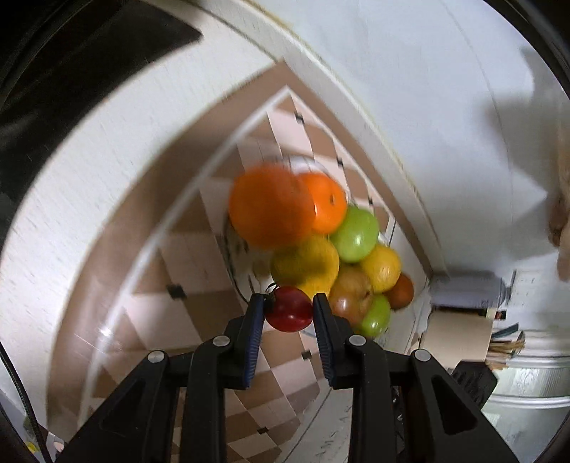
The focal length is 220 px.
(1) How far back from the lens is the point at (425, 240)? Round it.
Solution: Approximately 41 centimetres.
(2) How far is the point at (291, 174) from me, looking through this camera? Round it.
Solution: Approximately 14 centimetres.
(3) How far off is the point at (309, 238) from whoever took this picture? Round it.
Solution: Approximately 17 centimetres.
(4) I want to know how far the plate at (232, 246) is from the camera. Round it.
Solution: Approximately 18 centimetres.
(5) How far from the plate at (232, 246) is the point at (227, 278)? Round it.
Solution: Approximately 3 centimetres.
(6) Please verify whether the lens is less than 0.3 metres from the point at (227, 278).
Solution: Yes.
